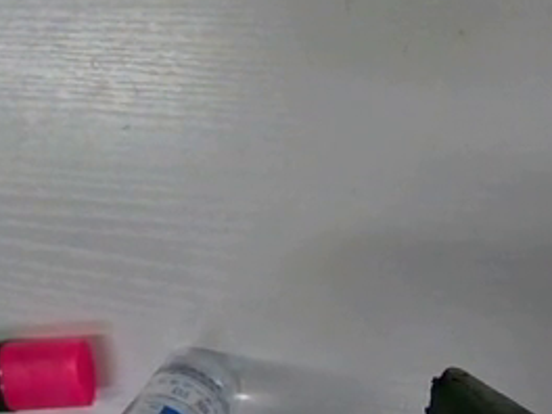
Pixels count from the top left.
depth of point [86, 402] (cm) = 29.5
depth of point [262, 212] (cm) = 28.7
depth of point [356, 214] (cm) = 28.2
